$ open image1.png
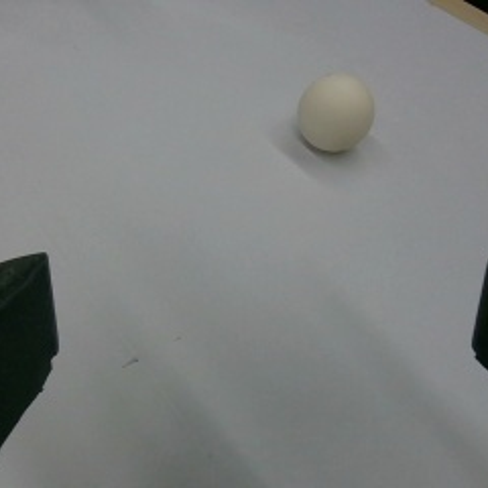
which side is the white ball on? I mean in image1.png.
Right
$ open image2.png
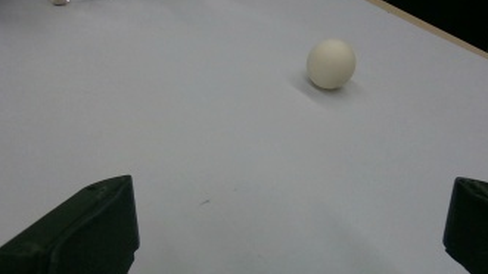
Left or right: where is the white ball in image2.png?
Right
